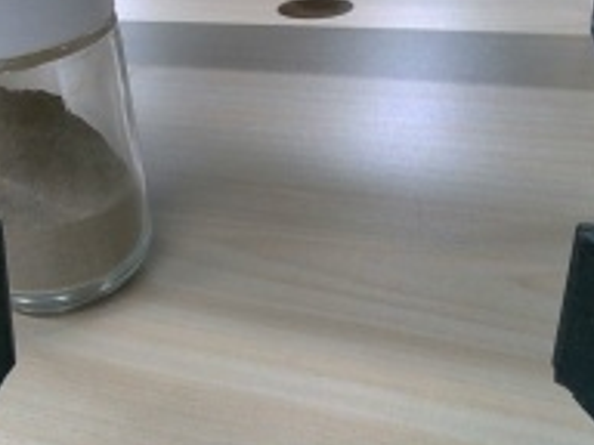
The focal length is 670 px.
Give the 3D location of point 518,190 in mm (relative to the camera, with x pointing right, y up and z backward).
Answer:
(100, 15, -320)

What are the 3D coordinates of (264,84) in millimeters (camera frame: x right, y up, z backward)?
(-22, 88, -430)

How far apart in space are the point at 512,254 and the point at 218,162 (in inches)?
5.85

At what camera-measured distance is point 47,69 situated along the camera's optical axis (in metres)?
0.20

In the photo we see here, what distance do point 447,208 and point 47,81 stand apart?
181 millimetres

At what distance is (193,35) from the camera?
51.6 centimetres

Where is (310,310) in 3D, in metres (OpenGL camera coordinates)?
(0.004, -0.032, -0.250)

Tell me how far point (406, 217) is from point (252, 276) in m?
0.08

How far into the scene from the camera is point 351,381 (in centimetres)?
22.2

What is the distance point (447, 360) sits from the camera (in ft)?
0.76

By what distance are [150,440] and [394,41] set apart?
1.200 feet

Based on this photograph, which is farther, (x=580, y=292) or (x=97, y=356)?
(x=97, y=356)

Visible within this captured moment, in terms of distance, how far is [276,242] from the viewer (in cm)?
28.6

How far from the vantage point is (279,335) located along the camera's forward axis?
0.24 m

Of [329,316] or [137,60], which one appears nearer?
[329,316]

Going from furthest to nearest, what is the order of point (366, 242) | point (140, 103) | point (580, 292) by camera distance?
point (140, 103) → point (366, 242) → point (580, 292)

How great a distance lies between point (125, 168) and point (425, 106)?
0.21 meters

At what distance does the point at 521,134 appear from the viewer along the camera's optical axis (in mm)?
367

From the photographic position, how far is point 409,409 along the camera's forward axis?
0.699ft

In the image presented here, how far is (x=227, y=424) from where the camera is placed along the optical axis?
0.676 ft

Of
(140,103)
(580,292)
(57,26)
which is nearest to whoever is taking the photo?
(580,292)

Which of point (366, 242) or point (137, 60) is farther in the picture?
point (137, 60)

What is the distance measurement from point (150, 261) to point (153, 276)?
0.01 metres
